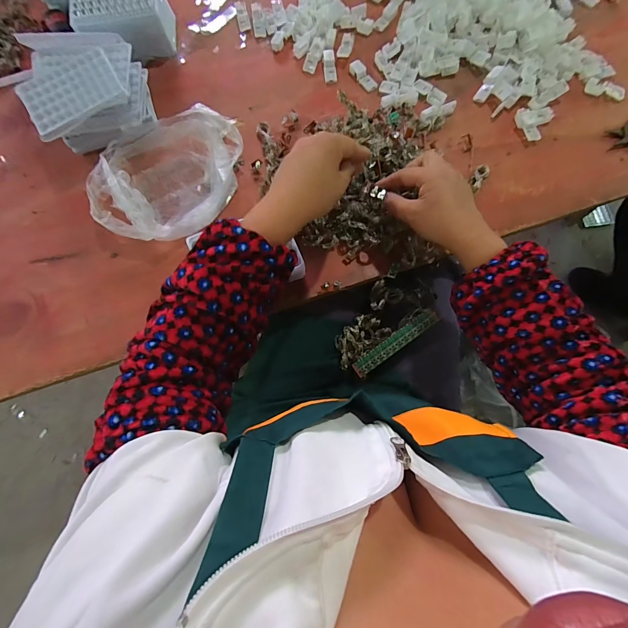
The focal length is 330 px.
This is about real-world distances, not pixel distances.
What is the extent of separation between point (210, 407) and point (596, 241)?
4.048 ft

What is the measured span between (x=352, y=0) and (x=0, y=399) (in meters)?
0.813

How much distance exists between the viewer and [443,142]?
0.485 m

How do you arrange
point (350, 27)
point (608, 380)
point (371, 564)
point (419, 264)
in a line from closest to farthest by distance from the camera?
1. point (371, 564)
2. point (608, 380)
3. point (419, 264)
4. point (350, 27)

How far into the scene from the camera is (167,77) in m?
0.538

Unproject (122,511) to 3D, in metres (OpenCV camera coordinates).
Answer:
(-0.104, 0.107, 0.178)

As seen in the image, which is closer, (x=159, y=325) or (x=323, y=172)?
(x=159, y=325)

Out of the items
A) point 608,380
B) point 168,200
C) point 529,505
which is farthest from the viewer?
point 168,200

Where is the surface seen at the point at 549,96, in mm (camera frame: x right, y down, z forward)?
(355, -327, 496)

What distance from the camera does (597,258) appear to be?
38.40 inches

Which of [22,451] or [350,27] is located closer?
[350,27]

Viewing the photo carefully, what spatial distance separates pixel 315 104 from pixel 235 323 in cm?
40.5

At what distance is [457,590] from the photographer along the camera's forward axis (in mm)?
176

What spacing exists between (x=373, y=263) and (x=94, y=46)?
477 mm

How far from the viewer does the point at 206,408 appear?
10.64 inches

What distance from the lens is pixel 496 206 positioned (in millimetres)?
459

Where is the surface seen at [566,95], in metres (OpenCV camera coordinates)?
(0.387, -0.335, 0.504)

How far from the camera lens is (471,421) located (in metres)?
0.290

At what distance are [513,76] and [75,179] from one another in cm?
68.4

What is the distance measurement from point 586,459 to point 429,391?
0.654 ft

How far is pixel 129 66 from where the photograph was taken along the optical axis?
0.446 meters

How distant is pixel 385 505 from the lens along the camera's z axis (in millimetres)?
227
